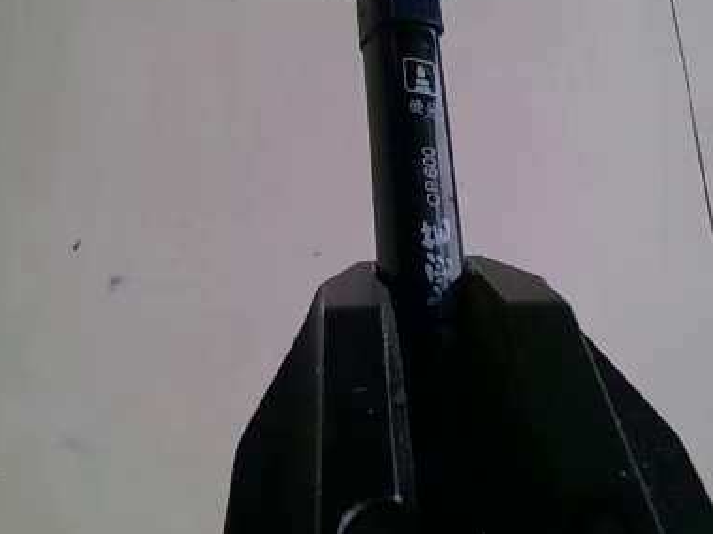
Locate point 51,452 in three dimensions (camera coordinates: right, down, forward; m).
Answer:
(-0.070, 0.043, 0.169)

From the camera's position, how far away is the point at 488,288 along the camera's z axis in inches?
3.24

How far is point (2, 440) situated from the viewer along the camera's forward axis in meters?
0.165

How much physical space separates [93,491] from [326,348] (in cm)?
12.2

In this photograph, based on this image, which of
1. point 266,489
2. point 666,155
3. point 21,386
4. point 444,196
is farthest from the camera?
point 666,155

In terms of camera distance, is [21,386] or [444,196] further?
[21,386]

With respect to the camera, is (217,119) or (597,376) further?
(217,119)

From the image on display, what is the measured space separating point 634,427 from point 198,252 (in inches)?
5.84

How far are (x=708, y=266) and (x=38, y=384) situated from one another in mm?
237

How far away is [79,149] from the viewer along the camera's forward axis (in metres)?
0.191

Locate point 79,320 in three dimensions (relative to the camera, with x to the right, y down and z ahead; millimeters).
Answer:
(-68, 13, 180)

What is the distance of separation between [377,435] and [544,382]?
0.65 inches

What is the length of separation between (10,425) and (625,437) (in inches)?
5.73

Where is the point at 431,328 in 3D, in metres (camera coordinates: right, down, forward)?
(0.009, 0.007, 0.087)

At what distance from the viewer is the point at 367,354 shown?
0.236 ft

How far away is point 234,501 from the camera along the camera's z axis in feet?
0.205

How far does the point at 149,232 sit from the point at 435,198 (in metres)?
0.119

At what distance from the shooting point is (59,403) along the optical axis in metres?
0.172

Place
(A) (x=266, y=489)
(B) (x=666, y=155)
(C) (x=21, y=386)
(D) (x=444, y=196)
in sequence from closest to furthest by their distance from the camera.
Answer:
(A) (x=266, y=489) < (D) (x=444, y=196) < (C) (x=21, y=386) < (B) (x=666, y=155)

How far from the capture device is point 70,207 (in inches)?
7.33

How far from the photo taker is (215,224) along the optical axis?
20.2 centimetres

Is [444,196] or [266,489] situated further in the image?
[444,196]

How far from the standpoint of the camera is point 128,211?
19.3 cm
